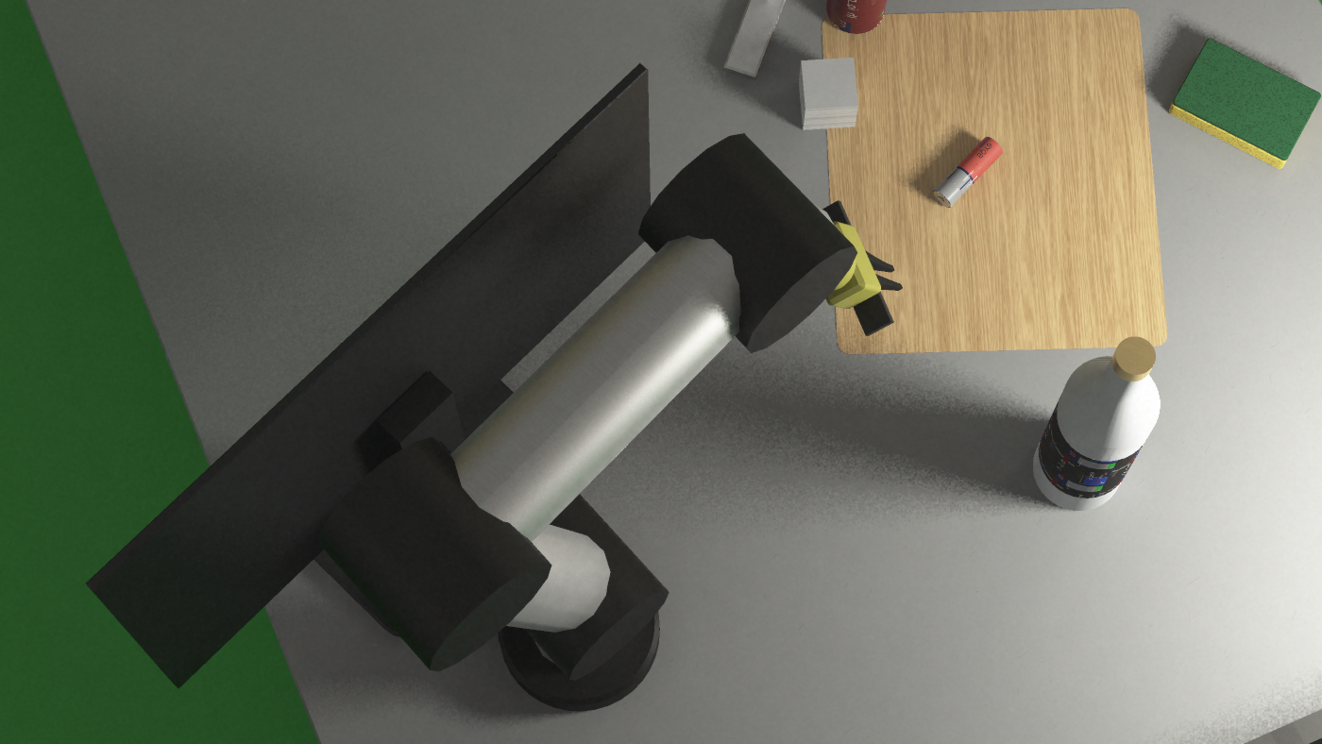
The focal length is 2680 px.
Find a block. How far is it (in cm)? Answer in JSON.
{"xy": [828, 93], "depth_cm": 234.0}
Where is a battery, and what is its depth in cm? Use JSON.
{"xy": [967, 172], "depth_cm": 234.4}
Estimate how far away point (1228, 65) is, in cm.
237.0
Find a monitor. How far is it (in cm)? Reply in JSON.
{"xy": [387, 391], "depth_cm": 198.0}
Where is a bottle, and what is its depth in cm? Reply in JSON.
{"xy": [1098, 427], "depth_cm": 208.0}
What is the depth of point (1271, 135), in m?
2.349
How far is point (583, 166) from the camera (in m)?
1.957
